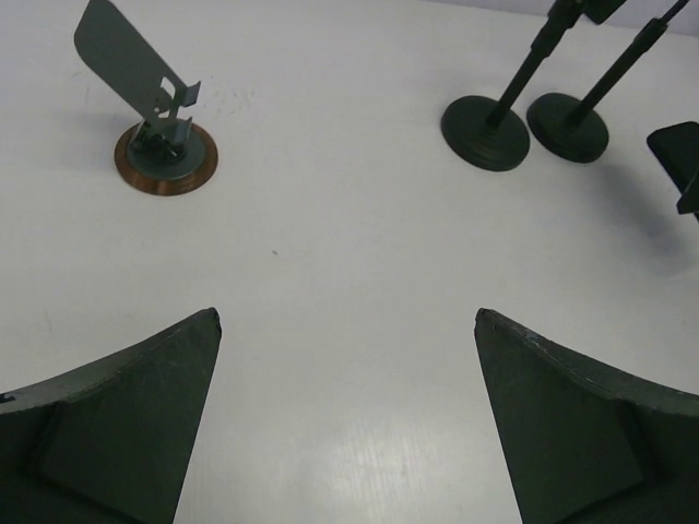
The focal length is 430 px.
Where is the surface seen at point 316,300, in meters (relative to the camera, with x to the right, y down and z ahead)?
(-0.032, 0.028, 0.381)

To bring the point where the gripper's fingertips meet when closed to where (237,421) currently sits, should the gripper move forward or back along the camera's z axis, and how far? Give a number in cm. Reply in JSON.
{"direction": "forward", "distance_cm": 17.2}

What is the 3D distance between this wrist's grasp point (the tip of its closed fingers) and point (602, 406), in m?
0.088

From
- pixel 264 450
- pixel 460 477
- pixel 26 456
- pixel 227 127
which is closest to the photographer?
pixel 26 456

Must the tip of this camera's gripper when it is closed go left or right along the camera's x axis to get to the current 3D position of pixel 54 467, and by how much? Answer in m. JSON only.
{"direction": "left", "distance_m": 0.046}

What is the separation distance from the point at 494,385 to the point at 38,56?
1.792 ft

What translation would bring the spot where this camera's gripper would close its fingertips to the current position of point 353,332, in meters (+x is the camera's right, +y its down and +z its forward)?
(0.002, 0.038, 0.225)

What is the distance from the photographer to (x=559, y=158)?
540mm

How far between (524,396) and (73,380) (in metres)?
0.103

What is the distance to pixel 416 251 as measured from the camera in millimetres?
427

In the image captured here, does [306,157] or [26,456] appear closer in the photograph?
[26,456]

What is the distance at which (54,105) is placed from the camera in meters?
0.416

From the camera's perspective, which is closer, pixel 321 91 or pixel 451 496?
pixel 451 496

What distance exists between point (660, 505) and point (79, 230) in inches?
16.37

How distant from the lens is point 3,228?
0.350 meters

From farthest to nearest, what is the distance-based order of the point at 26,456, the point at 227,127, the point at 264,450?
the point at 227,127
the point at 264,450
the point at 26,456

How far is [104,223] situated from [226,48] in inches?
10.50

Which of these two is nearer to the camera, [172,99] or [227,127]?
[172,99]

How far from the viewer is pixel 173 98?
35.9 centimetres

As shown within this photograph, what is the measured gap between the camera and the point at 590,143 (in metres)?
0.544

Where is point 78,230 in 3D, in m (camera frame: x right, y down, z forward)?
(-0.235, -0.033, 0.363)

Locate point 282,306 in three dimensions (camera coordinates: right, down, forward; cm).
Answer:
(-6.1, 3.2, 37.1)

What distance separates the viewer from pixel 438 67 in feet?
1.881

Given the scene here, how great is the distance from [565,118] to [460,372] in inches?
15.04

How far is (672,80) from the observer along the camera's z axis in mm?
690

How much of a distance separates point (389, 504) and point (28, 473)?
0.303 metres

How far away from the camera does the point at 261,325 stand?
36.0 centimetres
